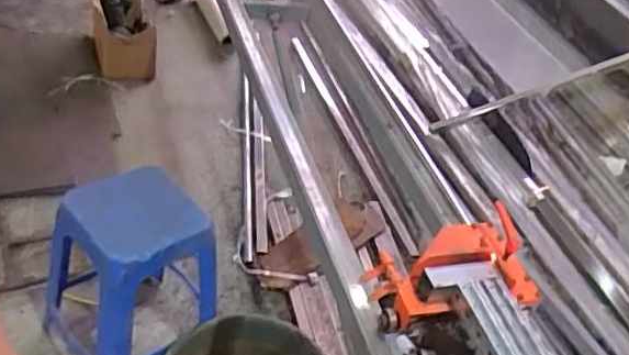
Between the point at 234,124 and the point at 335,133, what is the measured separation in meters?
0.397

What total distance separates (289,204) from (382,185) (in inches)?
14.80

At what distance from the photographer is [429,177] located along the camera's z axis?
143.1 centimetres

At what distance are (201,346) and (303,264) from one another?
43.9cm

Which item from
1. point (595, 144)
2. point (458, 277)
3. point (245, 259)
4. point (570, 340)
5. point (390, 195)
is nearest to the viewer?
point (458, 277)

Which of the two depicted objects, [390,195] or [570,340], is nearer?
[570,340]

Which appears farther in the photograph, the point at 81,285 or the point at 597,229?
the point at 597,229

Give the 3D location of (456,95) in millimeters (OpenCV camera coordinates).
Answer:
(581, -338, 2775)

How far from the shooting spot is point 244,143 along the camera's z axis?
8.395 ft

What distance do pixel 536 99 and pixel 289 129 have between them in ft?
4.741

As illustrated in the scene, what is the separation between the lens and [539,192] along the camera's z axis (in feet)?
7.600

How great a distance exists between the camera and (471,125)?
258.2cm

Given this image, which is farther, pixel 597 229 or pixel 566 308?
pixel 597 229

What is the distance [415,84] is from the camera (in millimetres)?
2918

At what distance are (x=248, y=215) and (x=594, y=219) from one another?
1.159 metres

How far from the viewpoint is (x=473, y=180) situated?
2361 millimetres

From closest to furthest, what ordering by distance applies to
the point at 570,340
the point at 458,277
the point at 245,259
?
1. the point at 458,277
2. the point at 570,340
3. the point at 245,259

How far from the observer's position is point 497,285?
3.431ft

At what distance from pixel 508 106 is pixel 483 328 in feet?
5.976

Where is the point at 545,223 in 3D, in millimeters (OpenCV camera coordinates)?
(755, 151, 2214)

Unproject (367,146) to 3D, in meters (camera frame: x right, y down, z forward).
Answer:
(0.197, -0.115, 2.530)

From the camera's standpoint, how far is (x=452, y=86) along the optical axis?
8.882 ft

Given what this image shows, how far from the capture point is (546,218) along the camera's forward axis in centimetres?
224.2
